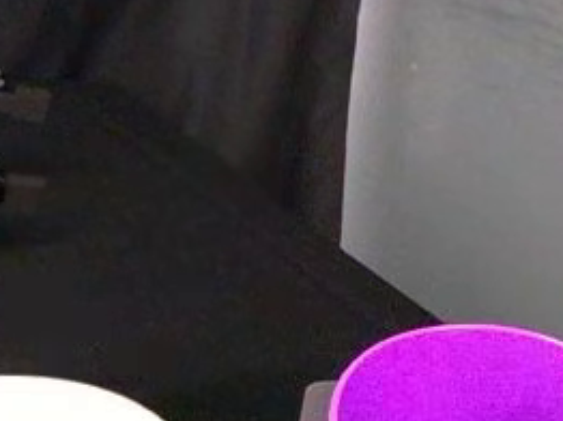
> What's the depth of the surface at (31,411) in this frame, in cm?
The camera is 34.3 centimetres from the surface at (31,411).
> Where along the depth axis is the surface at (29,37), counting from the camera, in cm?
Roughly 93.5 centimetres from the viewpoint.
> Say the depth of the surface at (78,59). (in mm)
It's 965 millimetres away.
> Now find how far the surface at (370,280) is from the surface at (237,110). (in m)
I get 0.471 metres.
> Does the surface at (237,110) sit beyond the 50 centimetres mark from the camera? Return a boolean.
True
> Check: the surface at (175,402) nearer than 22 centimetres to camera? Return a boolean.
False
